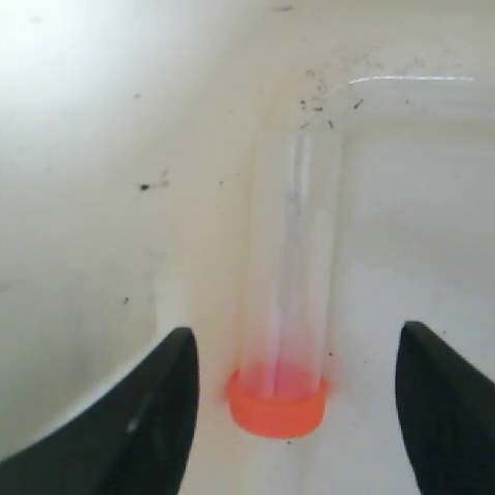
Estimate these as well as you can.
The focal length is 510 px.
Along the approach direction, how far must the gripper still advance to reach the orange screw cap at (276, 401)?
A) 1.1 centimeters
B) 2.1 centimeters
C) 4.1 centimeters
C

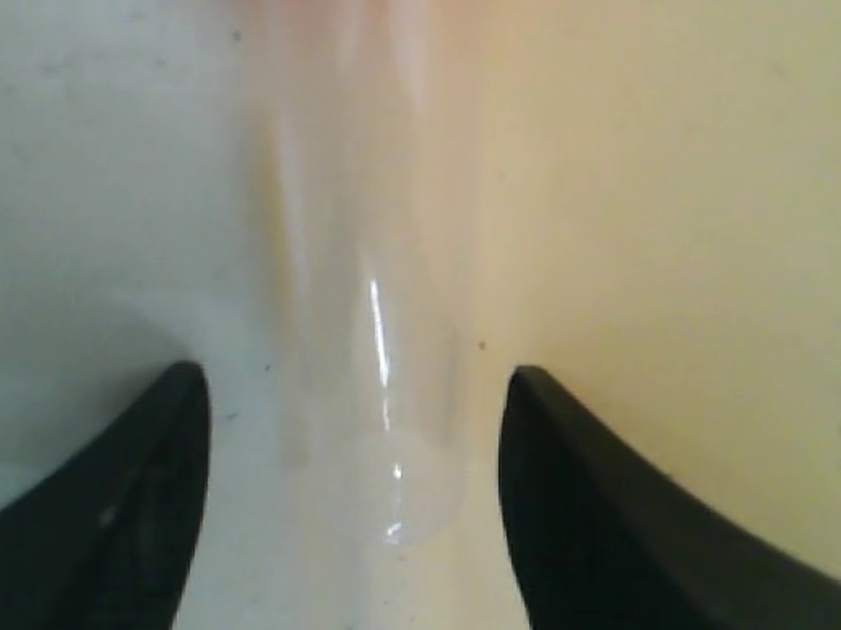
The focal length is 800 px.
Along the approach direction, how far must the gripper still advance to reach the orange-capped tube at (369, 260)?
1.0 centimeters

